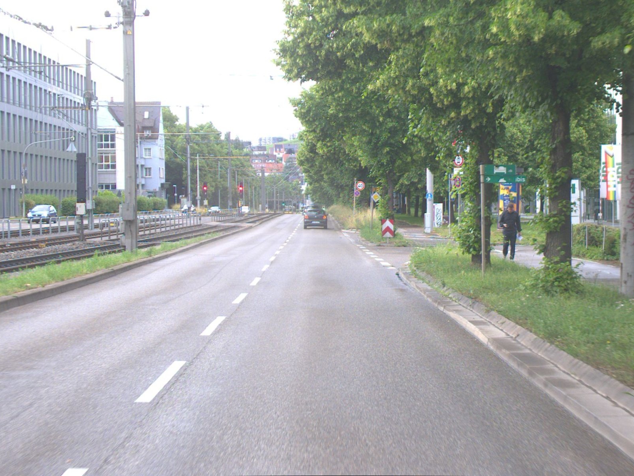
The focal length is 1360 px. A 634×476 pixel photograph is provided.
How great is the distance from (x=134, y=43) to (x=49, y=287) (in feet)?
59.9

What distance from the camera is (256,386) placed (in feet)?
39.9

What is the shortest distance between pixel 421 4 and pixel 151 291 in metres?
8.32

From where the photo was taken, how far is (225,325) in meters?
18.1

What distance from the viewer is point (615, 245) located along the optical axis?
132ft

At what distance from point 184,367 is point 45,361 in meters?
1.48

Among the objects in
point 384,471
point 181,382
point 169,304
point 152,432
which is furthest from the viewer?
point 169,304

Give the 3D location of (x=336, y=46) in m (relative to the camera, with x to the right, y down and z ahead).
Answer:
(0.40, -3.96, 28.28)

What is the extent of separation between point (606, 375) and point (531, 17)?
23.1 ft

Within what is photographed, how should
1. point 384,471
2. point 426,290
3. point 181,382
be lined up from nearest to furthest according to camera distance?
point 384,471, point 181,382, point 426,290

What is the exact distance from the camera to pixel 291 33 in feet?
94.8

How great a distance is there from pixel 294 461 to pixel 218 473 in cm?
56

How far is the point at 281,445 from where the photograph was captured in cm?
893

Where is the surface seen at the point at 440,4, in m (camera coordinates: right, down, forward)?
(1.79, -3.38, 19.74)

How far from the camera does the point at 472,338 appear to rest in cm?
1671

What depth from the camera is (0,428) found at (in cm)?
974

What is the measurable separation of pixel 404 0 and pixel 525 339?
6.72 m

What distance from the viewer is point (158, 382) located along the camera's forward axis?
12.2 m

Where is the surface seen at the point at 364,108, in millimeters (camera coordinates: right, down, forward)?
(2108, -5684, 59976)

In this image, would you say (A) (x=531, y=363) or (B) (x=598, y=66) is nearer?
(A) (x=531, y=363)

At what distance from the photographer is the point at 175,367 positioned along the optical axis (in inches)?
527

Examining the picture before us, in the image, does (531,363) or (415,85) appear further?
(415,85)

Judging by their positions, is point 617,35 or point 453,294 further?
point 453,294
